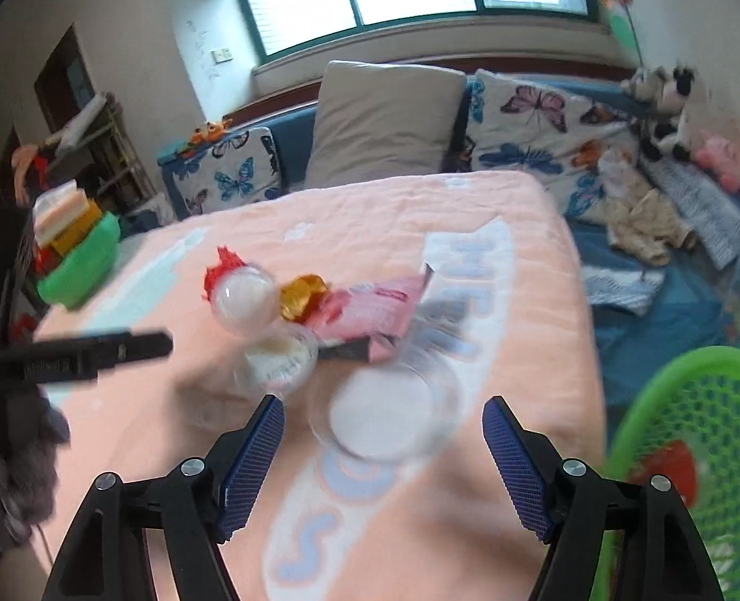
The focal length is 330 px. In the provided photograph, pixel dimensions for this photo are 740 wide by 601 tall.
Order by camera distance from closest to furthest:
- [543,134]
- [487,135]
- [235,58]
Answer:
[543,134] < [487,135] < [235,58]

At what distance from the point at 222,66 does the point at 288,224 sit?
1630mm

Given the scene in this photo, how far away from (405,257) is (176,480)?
0.965 feet

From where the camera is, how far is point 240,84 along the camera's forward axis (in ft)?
4.959

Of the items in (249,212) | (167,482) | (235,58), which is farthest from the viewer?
(235,58)

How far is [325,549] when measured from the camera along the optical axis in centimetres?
15.6

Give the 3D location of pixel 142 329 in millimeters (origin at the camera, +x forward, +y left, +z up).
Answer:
(382, 320, -37)

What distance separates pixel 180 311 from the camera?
1.243 feet

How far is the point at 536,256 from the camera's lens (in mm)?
287

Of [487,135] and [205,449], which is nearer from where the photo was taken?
[205,449]

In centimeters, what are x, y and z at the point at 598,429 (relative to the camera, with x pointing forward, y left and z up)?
(16.5, -14.8, -8.3)

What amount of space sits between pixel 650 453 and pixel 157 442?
385 millimetres

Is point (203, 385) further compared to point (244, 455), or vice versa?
point (203, 385)

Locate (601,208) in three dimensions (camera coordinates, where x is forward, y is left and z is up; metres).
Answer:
(0.713, -0.626, 0.260)

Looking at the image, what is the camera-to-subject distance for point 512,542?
0.431 ft

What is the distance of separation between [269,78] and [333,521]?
214.3 cm

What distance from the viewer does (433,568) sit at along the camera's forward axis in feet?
0.439

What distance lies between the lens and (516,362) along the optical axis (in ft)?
0.711

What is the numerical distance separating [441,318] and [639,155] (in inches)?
41.56

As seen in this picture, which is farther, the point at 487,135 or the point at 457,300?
the point at 487,135

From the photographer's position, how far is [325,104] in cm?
100.8

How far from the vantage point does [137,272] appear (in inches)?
20.81

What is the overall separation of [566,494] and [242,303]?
276mm
